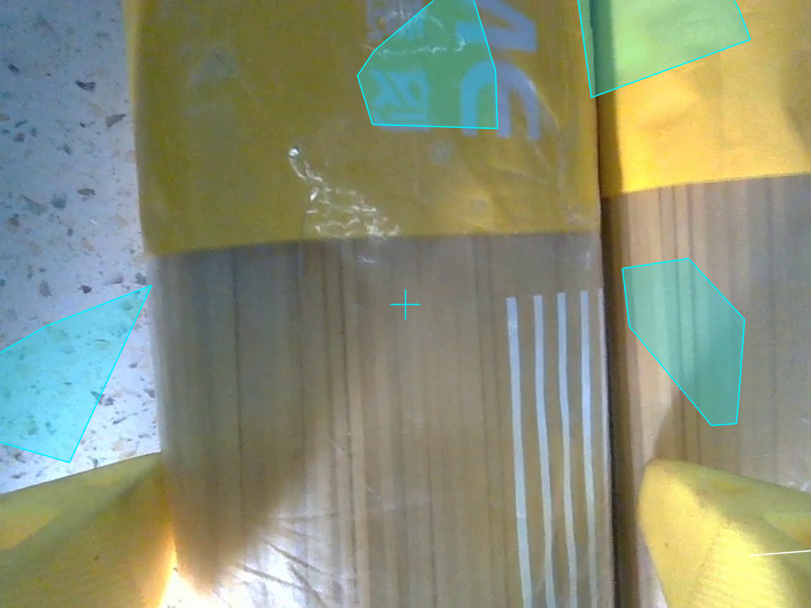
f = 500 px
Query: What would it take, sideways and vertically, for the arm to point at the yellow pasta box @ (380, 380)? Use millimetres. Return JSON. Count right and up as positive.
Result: {"right_mm": -5, "up_mm": 28}
